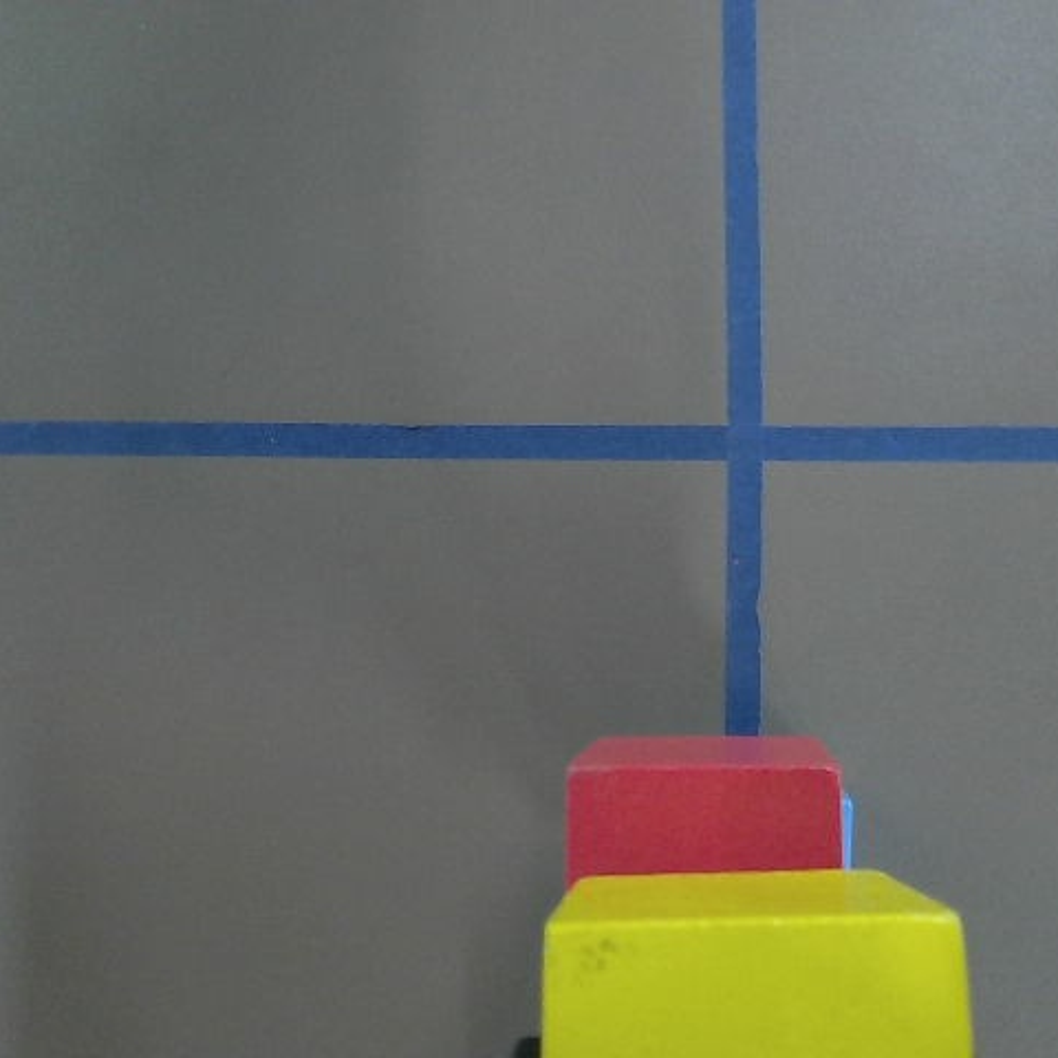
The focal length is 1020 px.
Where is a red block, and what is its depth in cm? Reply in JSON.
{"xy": [660, 805], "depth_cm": 18.6}
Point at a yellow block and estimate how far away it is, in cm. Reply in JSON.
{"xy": [772, 964], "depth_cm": 13.2}
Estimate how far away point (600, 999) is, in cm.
13.2
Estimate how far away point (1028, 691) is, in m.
0.28
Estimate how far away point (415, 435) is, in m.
0.29
